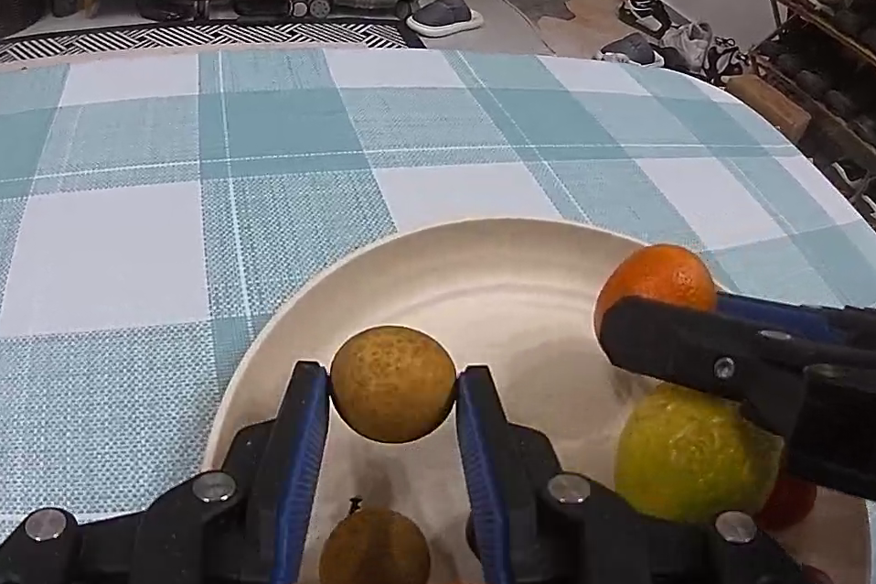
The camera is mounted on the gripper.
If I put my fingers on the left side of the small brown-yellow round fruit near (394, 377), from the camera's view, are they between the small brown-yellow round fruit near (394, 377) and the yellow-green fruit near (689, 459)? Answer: no
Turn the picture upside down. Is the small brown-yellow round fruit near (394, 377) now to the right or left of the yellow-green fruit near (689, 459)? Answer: right
